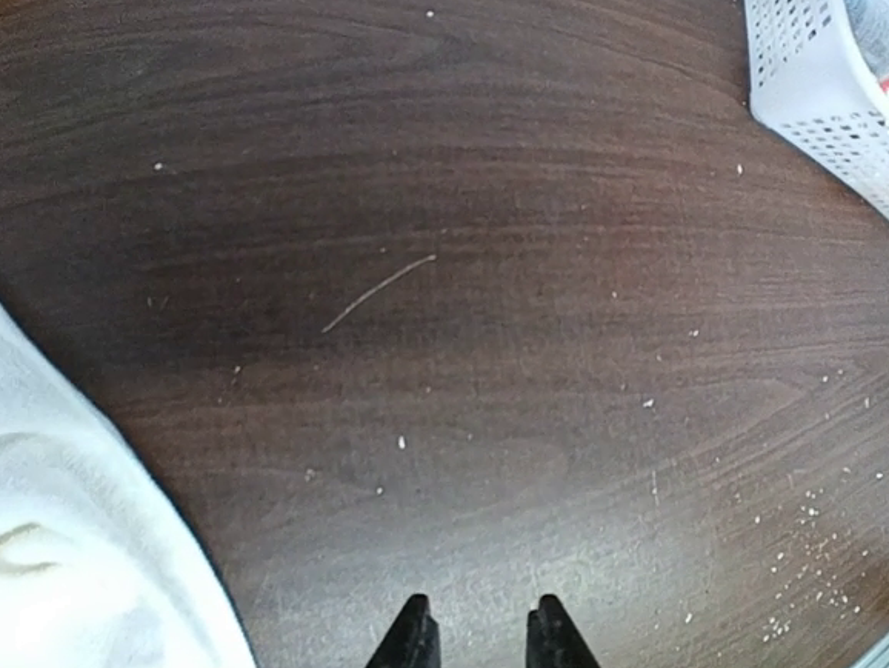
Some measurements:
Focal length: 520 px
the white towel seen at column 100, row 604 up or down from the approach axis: down
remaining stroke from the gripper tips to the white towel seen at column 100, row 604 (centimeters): 2.9
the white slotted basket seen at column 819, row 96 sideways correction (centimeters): 18.7 to the right
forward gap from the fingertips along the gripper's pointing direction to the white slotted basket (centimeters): 19.9
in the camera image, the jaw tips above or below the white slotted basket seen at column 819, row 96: below
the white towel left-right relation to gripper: left
